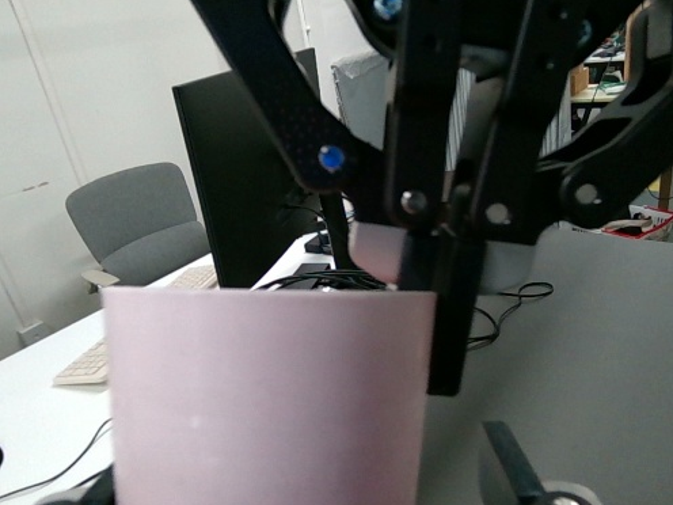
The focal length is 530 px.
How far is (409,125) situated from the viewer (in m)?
0.123

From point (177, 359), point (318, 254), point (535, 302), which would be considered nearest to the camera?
point (177, 359)

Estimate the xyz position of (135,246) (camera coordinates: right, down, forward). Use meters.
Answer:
(-0.739, -0.021, 1.968)

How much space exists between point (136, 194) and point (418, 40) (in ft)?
6.671

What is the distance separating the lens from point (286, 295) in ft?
0.297

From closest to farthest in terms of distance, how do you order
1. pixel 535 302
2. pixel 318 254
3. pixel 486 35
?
pixel 486 35
pixel 535 302
pixel 318 254

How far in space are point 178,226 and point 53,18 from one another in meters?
0.917

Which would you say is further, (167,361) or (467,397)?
(467,397)

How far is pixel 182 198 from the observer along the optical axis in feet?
6.930

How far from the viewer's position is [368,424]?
9.9 cm

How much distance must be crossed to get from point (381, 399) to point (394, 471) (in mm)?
18

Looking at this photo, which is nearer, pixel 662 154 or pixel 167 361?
pixel 167 361

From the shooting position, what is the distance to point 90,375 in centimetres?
94.1

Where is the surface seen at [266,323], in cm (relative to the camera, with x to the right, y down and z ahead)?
(-1.2, 1.2, 9.0)

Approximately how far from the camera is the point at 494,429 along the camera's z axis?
14.1 centimetres

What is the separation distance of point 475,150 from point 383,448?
0.075 meters

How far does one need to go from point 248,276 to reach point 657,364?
0.612 meters

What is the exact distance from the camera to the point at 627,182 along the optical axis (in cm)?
13.1

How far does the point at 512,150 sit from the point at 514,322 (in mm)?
793

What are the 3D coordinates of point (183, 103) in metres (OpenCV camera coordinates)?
(-0.193, -0.189, 0.679)

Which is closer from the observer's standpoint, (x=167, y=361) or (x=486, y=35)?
(x=167, y=361)

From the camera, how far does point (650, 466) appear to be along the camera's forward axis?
55.8 cm

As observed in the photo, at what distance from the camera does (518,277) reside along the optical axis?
13.6cm
